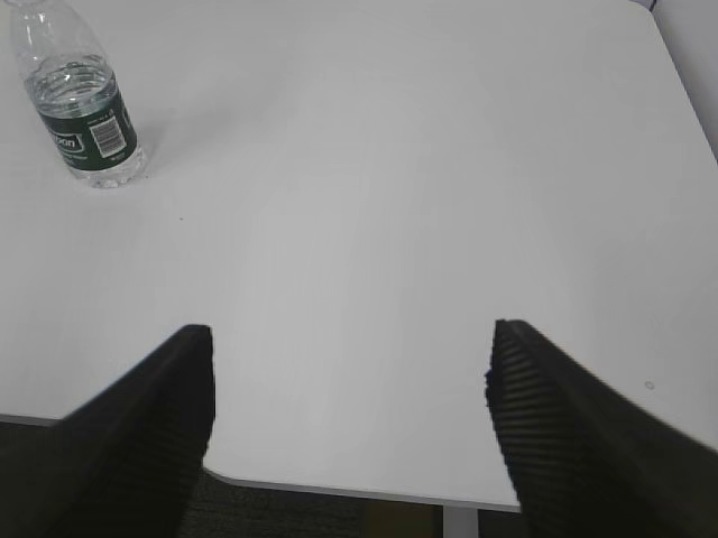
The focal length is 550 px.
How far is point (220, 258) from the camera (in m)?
0.409
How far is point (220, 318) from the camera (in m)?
0.380
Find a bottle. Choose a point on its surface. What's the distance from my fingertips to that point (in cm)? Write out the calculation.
Where the fingertips would meet: pixel (356, 363), depth ≈ 12.1 cm
Bottle: pixel (81, 108), depth ≈ 37.7 cm
Ahead = object depth − fingertip depth = 37.7 − 12.1 = 25.6 cm
Right of the fingertips ≈ -18.9 cm
Down from the fingertips ≈ -12.1 cm
Total distance = √(ahead² + right² + down²) = √(25.6² + (-18.9)² + (-12.1)²) = 34.0 cm
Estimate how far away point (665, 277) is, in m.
0.427
